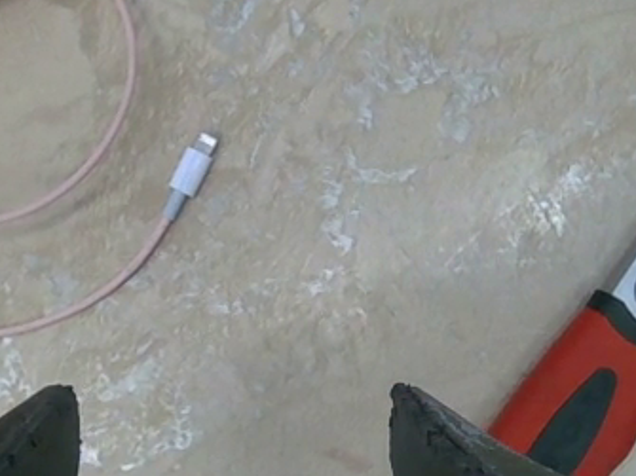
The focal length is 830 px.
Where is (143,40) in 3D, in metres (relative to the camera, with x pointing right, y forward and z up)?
(-0.059, 0.273, 0.066)

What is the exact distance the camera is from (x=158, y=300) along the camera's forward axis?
26.5 centimetres

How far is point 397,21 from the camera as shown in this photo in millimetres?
264

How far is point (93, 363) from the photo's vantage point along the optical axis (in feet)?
0.870

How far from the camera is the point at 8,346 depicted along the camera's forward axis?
0.882ft

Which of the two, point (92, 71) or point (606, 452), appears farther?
point (92, 71)

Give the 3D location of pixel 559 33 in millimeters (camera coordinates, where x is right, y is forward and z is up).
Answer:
(72, 259, 62)

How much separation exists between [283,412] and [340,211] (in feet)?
0.215

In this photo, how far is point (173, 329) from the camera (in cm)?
26.3

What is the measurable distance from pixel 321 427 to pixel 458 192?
0.084 m

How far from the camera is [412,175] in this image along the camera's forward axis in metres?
0.260

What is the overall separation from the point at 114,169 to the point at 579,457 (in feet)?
0.548

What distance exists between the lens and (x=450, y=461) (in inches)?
4.12

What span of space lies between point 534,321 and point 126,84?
145 mm

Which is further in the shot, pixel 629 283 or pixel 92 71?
pixel 92 71

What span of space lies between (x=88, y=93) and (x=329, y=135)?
0.083 metres

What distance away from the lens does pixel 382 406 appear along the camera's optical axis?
255 mm

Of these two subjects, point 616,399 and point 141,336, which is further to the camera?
point 141,336

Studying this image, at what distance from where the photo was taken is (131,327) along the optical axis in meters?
0.265

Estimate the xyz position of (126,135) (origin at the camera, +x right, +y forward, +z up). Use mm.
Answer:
(-64, 271, 34)

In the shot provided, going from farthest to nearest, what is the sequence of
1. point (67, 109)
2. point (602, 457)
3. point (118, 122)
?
point (67, 109), point (118, 122), point (602, 457)

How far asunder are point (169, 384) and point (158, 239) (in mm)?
47

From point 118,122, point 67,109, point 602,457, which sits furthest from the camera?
point 67,109
